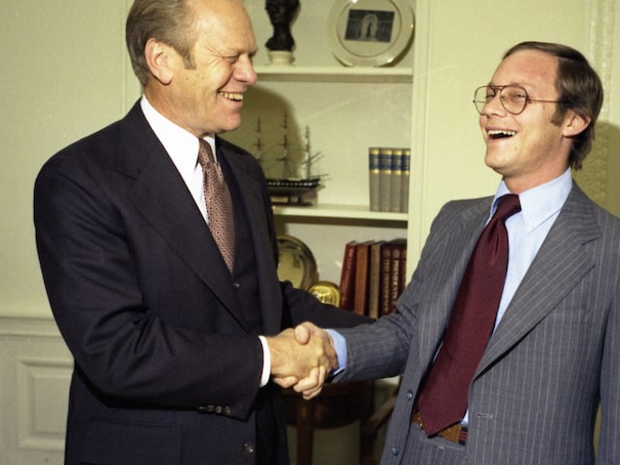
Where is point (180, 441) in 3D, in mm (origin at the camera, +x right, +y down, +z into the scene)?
(-283, 461, 1760)

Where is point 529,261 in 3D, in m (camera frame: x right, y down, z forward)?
(0.46, 0.06, 1.64)

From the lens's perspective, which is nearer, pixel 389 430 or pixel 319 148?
pixel 389 430

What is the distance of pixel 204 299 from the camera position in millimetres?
1782

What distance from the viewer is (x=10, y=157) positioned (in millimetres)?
3074

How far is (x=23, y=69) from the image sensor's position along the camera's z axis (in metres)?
3.04

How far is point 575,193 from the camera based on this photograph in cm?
166

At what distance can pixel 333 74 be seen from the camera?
297 cm

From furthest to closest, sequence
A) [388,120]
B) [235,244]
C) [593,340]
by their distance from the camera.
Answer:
[388,120], [235,244], [593,340]

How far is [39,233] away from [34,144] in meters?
1.45

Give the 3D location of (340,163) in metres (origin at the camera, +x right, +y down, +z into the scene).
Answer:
(0.13, -0.29, 3.27)

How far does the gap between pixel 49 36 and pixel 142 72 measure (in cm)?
128

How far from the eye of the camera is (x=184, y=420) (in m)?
1.77

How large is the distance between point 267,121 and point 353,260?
0.70m

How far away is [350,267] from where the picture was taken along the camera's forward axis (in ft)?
10.1

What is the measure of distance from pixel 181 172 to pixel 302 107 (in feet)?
4.81

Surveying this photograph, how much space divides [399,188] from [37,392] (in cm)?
163

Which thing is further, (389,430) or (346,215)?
(346,215)

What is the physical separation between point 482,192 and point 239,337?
129 centimetres

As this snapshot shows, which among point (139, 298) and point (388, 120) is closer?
point (139, 298)

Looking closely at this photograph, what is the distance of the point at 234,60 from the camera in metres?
1.93

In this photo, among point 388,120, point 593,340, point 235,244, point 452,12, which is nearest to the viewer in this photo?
point 593,340

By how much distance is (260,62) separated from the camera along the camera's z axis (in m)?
3.24
